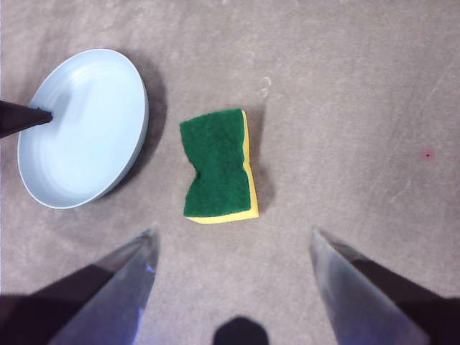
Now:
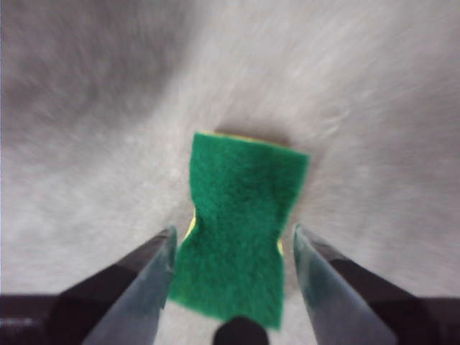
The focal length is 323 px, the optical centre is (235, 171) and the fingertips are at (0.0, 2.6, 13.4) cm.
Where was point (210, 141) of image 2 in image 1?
[188, 124]
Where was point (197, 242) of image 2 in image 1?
[196, 182]
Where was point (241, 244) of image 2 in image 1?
[219, 172]
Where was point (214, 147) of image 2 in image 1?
[191, 126]
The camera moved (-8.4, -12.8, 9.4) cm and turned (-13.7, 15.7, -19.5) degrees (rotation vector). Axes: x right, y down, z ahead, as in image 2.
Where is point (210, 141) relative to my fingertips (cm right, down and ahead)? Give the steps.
In image 1: (188, 124)
Lens distortion: small
With the camera's turn undone = (188, 124) rotated by (13.7, -15.7, 19.5) degrees = (122, 2)
Parallax in y = 2 - 141 = -139 px
Pixels from centre = 2 - 171 = -169 px
Depth = (focal length * move down - pixels from centre * move ahead) / parallax = (323 * (-12.8) - (-169) * 9.4) / (-139) = (-4134.4 - (-1588.6)) / (-139) = -2545.8 / (-139) = 18.3 cm
Right of the camera = (x - centre x) * depth / focal length = (210 - 235) * 18.3 / 323 = -1.4 cm
Down from the camera = (y - centre y) * depth / focal length = (141 - 171) * 18.3 / 323 = -1.7 cm
Offset = (right, down, depth) - fingertips = (-1.4, -1.7, 18.3) - (0.0, 2.6, 13.4) = (-1.4, -4.3, 4.9) cm
If I closed now, would that point be between the fingertips? no
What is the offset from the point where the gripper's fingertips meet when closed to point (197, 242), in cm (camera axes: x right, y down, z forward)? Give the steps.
In image 1: (196, 182)
Lens distortion: small
With the camera's turn undone = (196, 182) rotated by (13.7, -15.7, 19.5) degrees = (112, 71)
Parallax in y = 71 - 242 = -171 px
Pixels from centre = 71 - 171 = -100 px
Depth = (focal length * move down - pixels from centre * move ahead) / parallax = (323 * (-12.8) - (-100) * 9.4) / (-171) = (-4134.4 - (-940)) / (-171) = -3194.4 / (-171) = 18.7 cm
Right of the camera = (x - centre x) * depth / focal length = (197 - 235) * 18.7 / 323 = -2.2 cm
Down from the camera = (y - centre y) * depth / focal length = (242 - 171) * 18.7 / 323 = 4.1 cm
Offset = (right, down, depth) - fingertips = (-2.2, 4.1, 18.7) - (0.0, 2.6, 13.4) = (-2.2, 1.5, 5.3) cm
If I closed now, would that point be between the fingertips? no
